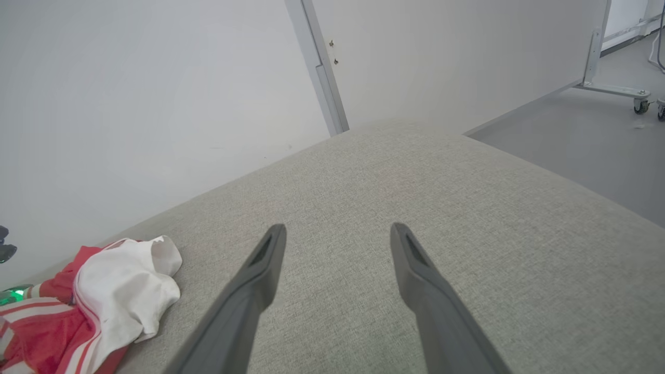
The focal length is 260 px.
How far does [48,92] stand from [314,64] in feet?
1.61

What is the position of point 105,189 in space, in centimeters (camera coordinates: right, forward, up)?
(-46.0, 50.9, -0.6)

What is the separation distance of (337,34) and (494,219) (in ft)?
1.74

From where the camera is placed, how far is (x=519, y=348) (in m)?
0.14

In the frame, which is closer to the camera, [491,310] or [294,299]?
[491,310]

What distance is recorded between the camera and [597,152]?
72.0 centimetres

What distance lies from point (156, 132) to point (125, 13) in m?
0.20

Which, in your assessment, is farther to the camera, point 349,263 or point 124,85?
point 124,85

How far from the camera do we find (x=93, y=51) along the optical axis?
0.42 metres

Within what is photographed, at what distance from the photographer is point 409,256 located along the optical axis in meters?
0.08

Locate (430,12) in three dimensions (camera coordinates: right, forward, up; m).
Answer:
(0.247, 0.627, 0.434)

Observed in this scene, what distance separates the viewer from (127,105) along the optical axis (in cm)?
46.7

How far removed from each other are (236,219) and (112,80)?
0.39 meters

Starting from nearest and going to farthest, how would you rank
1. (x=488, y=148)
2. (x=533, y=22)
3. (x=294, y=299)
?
(x=294, y=299) < (x=488, y=148) < (x=533, y=22)

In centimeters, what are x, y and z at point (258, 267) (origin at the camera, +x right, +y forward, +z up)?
(-2.3, 8.3, -2.6)

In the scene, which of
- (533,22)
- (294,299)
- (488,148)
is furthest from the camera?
(533,22)

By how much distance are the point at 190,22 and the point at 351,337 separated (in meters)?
0.56

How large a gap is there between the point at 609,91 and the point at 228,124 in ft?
4.20

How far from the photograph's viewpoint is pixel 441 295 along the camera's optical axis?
70 millimetres

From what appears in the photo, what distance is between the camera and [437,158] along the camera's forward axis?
310mm

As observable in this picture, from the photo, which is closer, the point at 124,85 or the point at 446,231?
the point at 446,231

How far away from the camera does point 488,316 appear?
0.16 metres

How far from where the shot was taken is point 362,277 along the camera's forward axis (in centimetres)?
20.3
